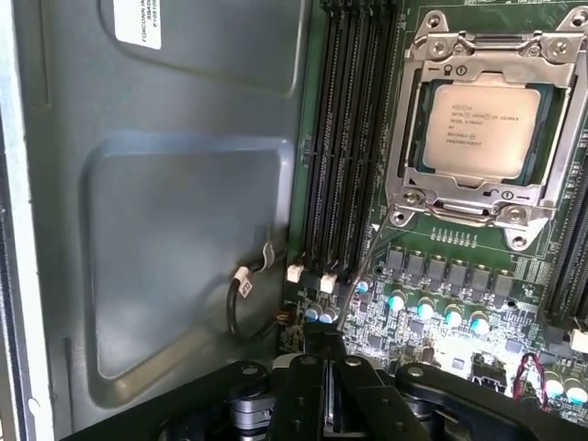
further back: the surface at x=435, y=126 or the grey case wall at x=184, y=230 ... The surface at x=435, y=126.
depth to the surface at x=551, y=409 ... 178mm.
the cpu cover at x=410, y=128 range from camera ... 175mm.
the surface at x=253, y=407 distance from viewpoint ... 104mm.
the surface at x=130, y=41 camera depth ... 101mm.
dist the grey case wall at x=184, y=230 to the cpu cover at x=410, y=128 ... 115mm.
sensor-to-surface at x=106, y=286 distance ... 114mm.
